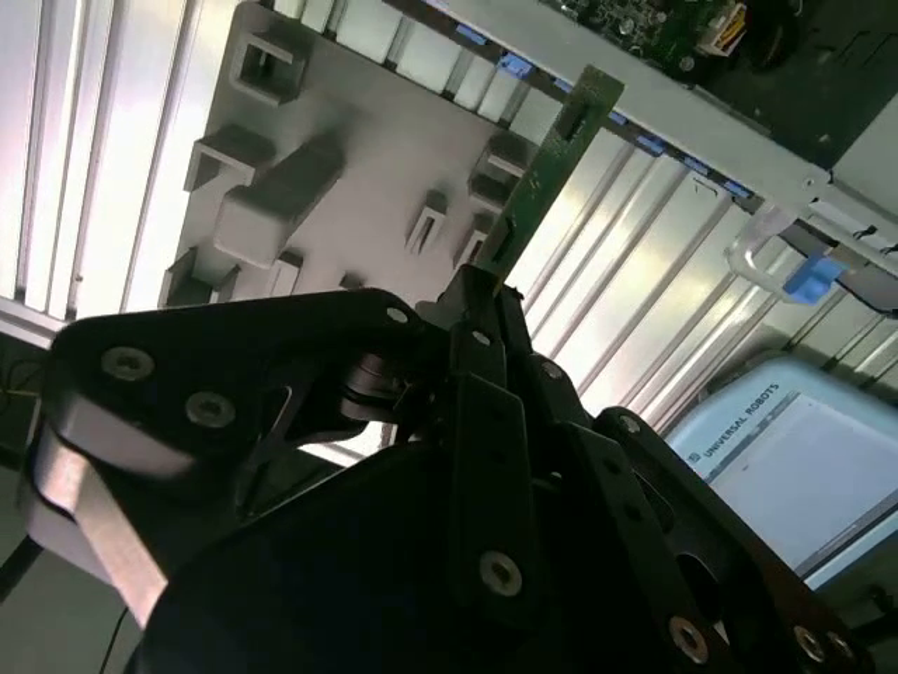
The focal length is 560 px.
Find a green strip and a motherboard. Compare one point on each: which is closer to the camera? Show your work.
Green strip: at (597, 91), depth ≈ 14.9 cm
Motherboard: at (671, 34), depth ≈ 30.7 cm
Compare the depths: 14.9 < 30.7
Answer: green strip
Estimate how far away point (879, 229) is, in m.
0.206
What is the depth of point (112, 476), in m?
0.070
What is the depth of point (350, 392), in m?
0.118
